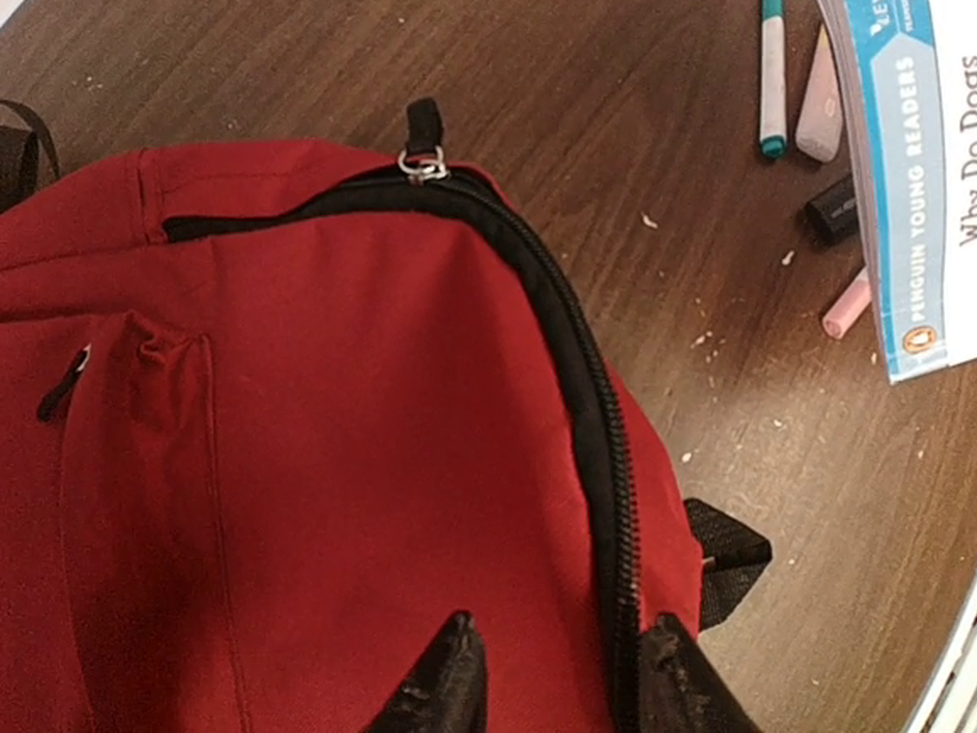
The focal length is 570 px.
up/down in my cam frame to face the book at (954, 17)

up

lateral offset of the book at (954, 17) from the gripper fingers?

right 9.5 centimetres

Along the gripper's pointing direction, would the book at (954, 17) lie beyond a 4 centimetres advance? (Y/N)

Y

